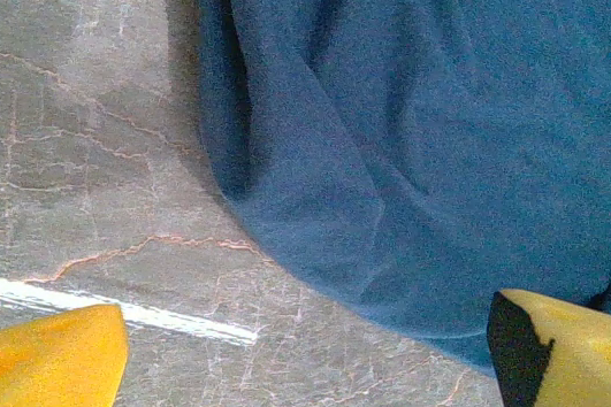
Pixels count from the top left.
(1) If a conveyor moved the short white strip sideways until it reached the gripper, would it carry the short white strip right or left in the camera image?
Solution: right
(2) In the picture, is moving to the short white strip from the centre a move towards or away from the right edge?
Solution: away from
